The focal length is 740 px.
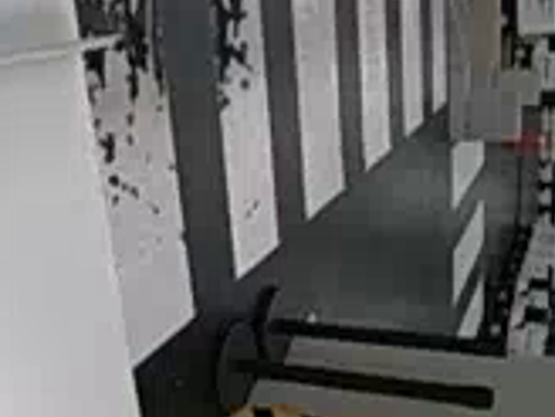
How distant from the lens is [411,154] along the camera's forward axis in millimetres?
5133

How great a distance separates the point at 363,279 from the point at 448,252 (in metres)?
2.61

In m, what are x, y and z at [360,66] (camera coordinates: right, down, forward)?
(0.425, -0.749, 3.996)

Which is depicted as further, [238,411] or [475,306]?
[475,306]

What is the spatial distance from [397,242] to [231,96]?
2580mm

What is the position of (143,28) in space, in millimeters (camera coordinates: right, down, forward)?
(-380, -505, 2058)

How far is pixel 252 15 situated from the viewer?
8.922ft

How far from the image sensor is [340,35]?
3.66m

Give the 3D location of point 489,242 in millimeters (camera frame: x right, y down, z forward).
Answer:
(2507, 419, 9172)

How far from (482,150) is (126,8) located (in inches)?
266.54

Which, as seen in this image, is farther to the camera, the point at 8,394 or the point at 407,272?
the point at 407,272

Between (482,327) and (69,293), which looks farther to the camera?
(482,327)

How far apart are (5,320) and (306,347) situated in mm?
2815

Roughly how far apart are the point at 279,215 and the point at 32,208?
2.47m

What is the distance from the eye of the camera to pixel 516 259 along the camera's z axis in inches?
438.76

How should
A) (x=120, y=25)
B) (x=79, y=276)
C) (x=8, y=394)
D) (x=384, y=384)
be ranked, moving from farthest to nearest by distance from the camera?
1. (x=384, y=384)
2. (x=120, y=25)
3. (x=79, y=276)
4. (x=8, y=394)

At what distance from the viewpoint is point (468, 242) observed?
25.245 feet

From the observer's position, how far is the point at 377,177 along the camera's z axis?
4379mm

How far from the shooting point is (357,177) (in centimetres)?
400.1

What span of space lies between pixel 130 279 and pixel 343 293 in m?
2.02

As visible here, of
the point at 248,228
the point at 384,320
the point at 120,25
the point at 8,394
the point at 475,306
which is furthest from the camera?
the point at 475,306

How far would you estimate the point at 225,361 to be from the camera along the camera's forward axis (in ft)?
8.32

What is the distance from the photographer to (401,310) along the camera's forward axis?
5.08 meters
